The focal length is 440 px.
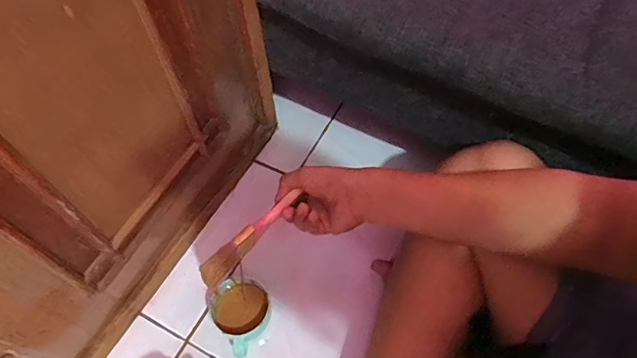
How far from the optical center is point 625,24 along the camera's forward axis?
1.586ft

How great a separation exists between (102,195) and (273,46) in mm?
318

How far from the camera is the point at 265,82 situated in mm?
710

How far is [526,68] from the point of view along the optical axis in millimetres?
471

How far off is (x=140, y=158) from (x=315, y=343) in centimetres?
34.1

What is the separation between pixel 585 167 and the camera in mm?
528

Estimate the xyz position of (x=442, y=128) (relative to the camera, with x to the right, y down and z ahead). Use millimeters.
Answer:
(170, -69, 609)

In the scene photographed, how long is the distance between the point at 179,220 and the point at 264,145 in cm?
20.3

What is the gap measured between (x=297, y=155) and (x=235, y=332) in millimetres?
328

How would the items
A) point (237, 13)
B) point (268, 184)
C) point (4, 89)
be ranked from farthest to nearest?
point (268, 184) → point (237, 13) → point (4, 89)

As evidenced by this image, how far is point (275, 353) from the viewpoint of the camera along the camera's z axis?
2.016ft

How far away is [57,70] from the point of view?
1.274 ft

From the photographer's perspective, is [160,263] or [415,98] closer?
[415,98]

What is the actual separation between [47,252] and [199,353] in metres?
0.259

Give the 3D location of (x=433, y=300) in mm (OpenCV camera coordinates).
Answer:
(129, 137, 498)

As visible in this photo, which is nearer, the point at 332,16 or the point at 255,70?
the point at 332,16

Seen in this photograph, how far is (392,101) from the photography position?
2.019ft

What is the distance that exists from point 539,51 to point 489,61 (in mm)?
53

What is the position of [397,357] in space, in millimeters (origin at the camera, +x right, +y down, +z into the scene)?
(90, 201, 500)

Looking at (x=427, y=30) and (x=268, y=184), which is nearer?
(x=427, y=30)

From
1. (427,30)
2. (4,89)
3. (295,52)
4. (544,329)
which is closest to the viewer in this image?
(4,89)

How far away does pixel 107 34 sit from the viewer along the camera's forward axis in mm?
422

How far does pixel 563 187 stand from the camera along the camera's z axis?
0.391m
